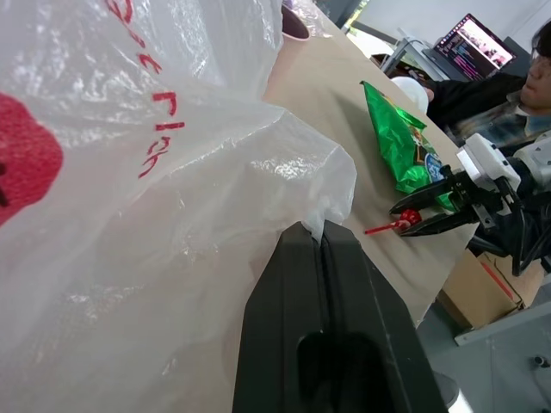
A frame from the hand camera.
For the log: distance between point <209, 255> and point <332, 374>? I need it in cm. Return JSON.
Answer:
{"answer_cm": 6.5}
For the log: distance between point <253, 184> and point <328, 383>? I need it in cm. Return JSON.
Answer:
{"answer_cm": 6.7}
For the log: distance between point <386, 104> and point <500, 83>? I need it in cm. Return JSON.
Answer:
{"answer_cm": 83.8}
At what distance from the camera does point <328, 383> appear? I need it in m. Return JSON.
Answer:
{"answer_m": 0.063}
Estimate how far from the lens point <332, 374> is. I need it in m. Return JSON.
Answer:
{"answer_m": 0.062}
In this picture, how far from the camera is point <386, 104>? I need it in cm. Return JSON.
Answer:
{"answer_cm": 46.2}
